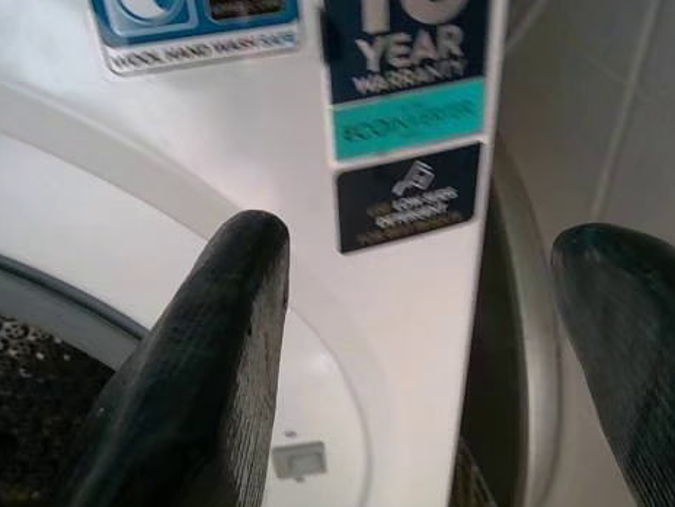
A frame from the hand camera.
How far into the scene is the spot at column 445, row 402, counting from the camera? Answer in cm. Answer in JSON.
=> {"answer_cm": 26.7}
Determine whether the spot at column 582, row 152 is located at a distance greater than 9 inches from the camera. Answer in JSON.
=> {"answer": true}
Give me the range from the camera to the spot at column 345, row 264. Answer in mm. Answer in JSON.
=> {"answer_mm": 203}
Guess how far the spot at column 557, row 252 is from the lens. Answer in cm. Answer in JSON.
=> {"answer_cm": 9.8}
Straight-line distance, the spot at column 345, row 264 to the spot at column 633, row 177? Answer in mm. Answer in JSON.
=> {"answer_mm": 175}
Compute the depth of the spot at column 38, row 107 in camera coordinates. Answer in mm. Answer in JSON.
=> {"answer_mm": 151}
